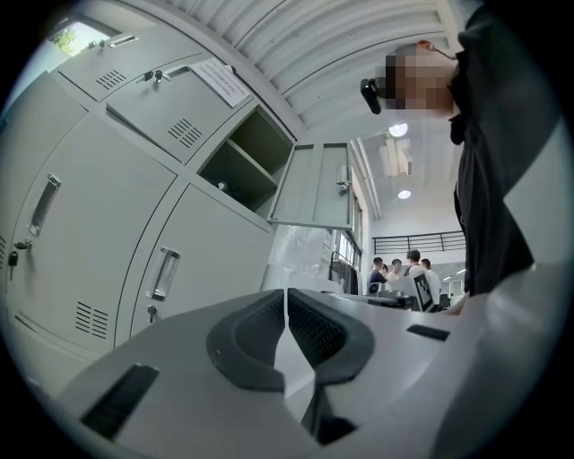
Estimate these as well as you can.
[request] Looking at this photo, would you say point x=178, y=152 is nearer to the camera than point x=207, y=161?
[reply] yes
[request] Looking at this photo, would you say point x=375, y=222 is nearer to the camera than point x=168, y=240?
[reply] no
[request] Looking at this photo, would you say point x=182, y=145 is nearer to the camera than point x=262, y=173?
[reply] yes
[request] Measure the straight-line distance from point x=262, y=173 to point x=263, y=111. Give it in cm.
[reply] 27.9 cm
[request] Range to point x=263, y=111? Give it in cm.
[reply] 46.2 cm
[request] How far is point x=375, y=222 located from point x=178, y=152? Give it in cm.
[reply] 711.2 cm
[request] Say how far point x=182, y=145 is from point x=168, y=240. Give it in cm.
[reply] 21.8 cm
